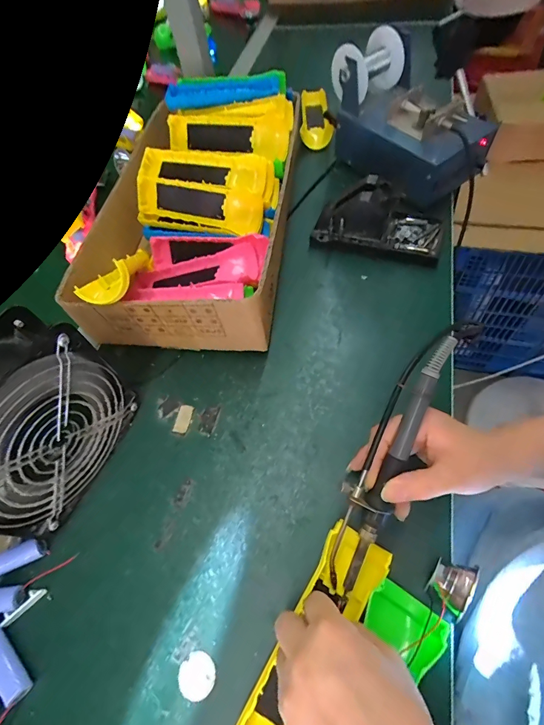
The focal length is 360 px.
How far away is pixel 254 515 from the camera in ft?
1.042

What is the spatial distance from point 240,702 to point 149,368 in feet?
0.998

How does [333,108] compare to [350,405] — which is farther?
[333,108]

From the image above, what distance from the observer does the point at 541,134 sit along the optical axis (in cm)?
72.6

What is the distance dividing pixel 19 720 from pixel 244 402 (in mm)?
295

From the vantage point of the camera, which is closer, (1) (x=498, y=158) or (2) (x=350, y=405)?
(2) (x=350, y=405)

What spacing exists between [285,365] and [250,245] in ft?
0.456

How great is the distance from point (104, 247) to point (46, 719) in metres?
0.432

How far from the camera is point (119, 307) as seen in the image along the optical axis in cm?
34.0

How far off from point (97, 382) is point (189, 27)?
563mm

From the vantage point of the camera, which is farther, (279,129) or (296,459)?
(279,129)

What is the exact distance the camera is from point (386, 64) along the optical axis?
0.470 metres

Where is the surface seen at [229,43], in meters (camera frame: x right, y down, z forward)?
(-0.105, -0.787, 0.878)

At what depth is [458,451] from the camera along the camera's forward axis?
10.17 inches

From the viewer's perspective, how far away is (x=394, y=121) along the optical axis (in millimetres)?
485

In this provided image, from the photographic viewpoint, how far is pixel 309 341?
406mm

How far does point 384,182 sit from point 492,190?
0.599m

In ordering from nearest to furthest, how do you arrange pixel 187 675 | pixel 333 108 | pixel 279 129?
pixel 187 675, pixel 279 129, pixel 333 108

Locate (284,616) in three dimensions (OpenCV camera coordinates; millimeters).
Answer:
(8, 170, 238)

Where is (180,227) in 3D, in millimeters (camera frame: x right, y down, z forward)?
(-114, -167, 441)

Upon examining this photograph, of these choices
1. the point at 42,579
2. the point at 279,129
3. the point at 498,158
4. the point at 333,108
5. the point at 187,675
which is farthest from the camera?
the point at 498,158

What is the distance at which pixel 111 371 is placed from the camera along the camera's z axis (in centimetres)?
32.0

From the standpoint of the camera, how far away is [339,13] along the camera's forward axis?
78.1 cm
